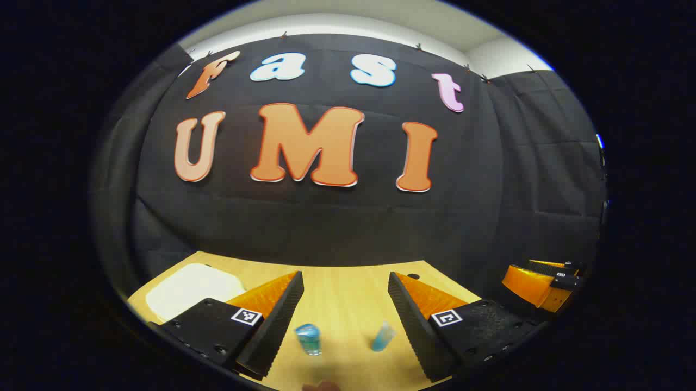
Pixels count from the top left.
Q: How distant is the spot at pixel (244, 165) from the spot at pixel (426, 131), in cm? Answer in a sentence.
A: Measured point to point, the spot at pixel (426, 131) and the spot at pixel (244, 165) are 64.6 centimetres apart.
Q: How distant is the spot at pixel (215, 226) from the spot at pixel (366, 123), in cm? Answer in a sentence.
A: Measured point to point, the spot at pixel (366, 123) and the spot at pixel (215, 226) are 71.4 centimetres apart.
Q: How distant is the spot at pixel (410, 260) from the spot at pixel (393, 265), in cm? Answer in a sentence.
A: Measured point to point, the spot at pixel (393, 265) and the spot at pixel (410, 260) are 8.2 centimetres apart.
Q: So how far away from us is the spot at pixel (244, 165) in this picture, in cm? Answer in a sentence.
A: The distance from the camera to the spot at pixel (244, 165) is 49.7 centimetres.
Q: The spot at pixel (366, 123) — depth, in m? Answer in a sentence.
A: From where the picture was taken, the spot at pixel (366, 123) is about 0.545 metres away.
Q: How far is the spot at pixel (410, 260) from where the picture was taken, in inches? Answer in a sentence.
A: Measured from the camera, the spot at pixel (410, 260) is 25.3 inches away.
